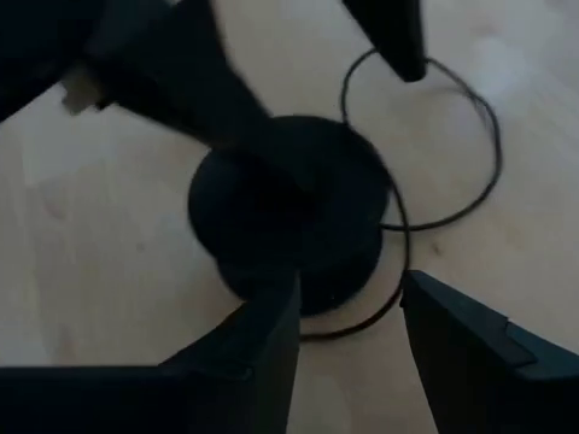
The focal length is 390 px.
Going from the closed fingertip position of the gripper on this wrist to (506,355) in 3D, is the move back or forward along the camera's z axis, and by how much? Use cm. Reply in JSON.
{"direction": "back", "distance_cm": 4.9}

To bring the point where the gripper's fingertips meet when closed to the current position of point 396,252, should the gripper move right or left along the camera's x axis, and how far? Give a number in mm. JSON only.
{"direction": "right", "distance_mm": 24}

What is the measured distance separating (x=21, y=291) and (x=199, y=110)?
0.388 ft

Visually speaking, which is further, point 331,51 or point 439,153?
point 331,51

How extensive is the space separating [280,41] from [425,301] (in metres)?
0.193

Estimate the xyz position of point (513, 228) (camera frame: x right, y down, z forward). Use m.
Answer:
(0.090, 0.005, 0.151)

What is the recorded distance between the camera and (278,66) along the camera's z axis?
219 mm

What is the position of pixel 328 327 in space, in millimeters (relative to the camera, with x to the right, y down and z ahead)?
(14, 39, 138)

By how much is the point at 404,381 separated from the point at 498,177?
0.318ft

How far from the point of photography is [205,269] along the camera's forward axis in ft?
0.512

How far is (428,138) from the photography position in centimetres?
18.0

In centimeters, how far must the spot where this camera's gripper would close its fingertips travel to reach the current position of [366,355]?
3.8

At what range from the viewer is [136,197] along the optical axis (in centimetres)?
17.9

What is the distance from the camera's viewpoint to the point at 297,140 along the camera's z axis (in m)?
0.141

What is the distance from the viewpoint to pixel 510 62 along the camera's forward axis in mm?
203

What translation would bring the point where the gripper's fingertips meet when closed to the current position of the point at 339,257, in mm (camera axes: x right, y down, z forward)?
(-3, -7, 7)

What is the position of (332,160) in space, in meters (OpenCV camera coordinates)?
(0.015, -0.019, 0.135)

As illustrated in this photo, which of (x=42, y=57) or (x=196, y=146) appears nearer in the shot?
(x=42, y=57)

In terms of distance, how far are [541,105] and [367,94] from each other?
8.6 centimetres

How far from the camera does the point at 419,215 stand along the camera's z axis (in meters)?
0.159

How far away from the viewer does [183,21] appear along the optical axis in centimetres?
8.3

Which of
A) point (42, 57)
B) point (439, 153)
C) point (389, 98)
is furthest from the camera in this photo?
point (389, 98)

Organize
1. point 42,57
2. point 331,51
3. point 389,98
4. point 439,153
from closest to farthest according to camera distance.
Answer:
point 42,57
point 439,153
point 389,98
point 331,51

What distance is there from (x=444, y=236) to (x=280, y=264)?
0.074 metres

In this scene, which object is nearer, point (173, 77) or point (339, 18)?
point (173, 77)

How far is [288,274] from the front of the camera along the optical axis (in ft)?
0.338

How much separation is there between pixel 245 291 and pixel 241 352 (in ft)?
0.261
